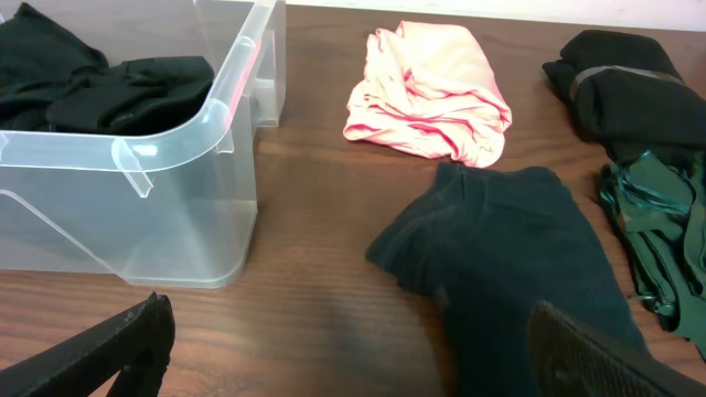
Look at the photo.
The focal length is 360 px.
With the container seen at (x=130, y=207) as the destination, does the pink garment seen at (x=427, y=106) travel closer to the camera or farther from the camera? closer
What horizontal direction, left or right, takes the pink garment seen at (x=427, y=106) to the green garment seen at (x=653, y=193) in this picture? right
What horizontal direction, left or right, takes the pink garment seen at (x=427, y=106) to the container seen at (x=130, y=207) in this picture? left
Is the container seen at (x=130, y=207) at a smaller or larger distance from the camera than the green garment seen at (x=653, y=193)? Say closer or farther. closer
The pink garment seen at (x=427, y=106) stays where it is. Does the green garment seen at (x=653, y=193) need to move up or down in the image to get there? up
